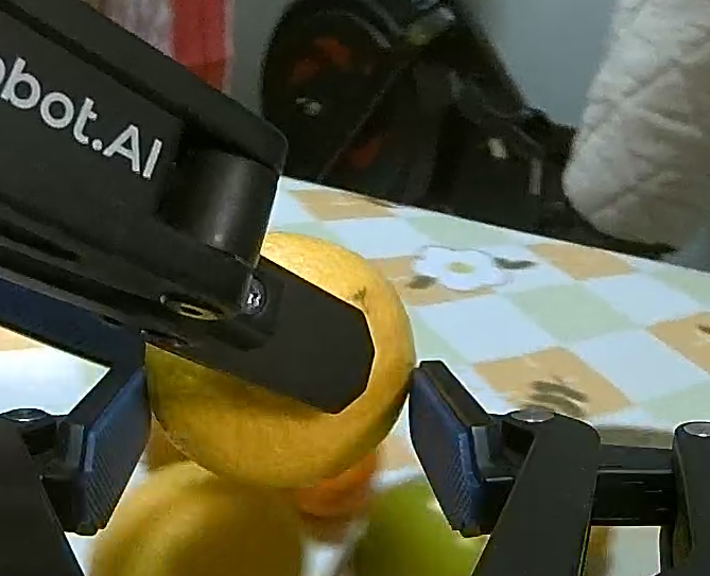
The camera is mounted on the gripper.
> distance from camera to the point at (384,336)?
13 cm.
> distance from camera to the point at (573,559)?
7 cm.
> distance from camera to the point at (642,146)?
79 cm.
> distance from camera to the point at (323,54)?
139 cm.
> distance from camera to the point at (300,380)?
12 cm.
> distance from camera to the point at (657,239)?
85 cm.
